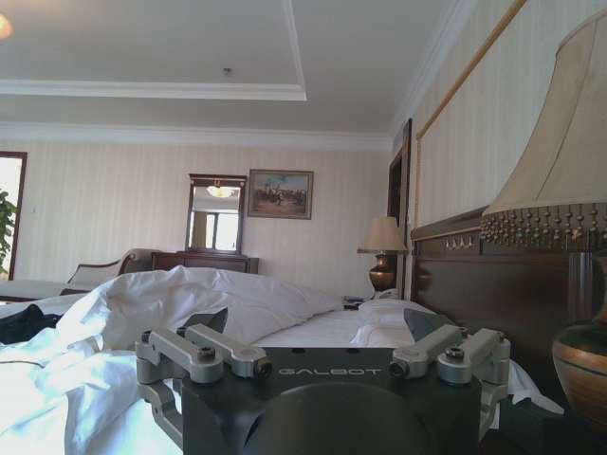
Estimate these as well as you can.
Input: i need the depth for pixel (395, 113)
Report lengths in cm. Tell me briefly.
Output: The distance between the lens and pixel (395, 113) is 388.4 cm.
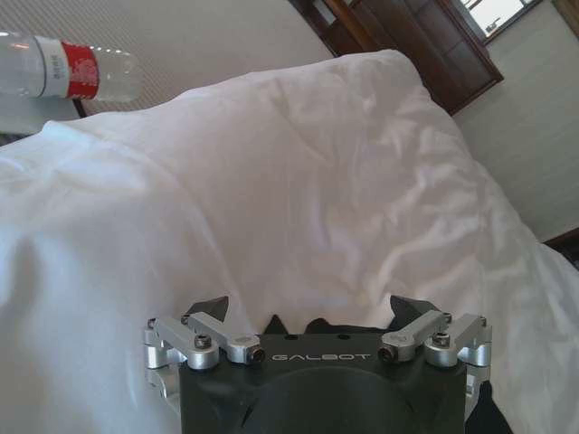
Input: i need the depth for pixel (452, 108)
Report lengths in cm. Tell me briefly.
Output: The distance between the lens and pixel (452, 108) is 267.0 cm.
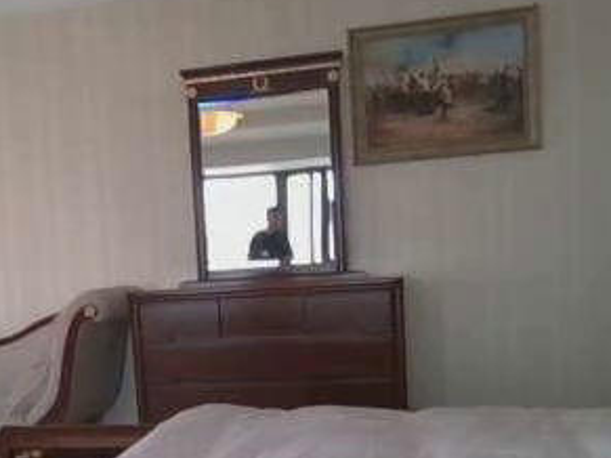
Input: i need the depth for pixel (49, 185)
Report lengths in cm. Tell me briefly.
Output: The distance between the lens and pixel (49, 185) is 400.3 cm.
